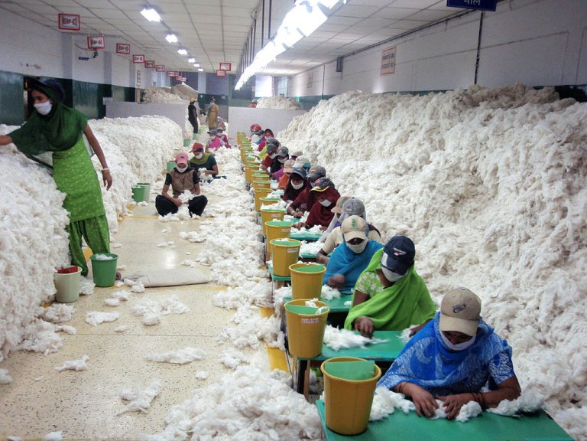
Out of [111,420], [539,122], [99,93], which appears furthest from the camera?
[99,93]

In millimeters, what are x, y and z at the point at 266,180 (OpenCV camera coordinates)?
(-473, -700, 8461)

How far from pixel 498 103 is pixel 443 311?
4425 millimetres

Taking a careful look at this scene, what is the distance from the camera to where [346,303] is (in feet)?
12.0

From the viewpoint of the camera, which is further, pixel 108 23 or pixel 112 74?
pixel 112 74

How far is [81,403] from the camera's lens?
308cm

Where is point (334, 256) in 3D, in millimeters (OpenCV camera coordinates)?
(346, 301, 4102)

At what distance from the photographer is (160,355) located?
3688mm

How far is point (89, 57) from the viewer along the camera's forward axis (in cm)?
1570

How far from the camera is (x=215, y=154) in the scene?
16.6 m

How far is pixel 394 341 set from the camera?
118 inches

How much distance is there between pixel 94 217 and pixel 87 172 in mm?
469

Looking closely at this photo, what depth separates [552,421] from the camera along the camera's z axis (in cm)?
219

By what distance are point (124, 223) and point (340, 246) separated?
4884 mm

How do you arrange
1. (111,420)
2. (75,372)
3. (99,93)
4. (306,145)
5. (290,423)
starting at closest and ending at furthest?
(290,423)
(111,420)
(75,372)
(306,145)
(99,93)

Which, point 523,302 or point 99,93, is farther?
point 99,93

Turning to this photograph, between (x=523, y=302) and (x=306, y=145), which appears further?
(x=306, y=145)

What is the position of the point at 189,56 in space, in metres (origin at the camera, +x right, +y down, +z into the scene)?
(-4.48, -7.10, 21.00)

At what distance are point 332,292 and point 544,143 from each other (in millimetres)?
2277

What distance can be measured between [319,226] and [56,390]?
138 inches

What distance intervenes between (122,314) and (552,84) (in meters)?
5.30

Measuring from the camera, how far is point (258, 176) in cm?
871

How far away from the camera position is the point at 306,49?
13602mm
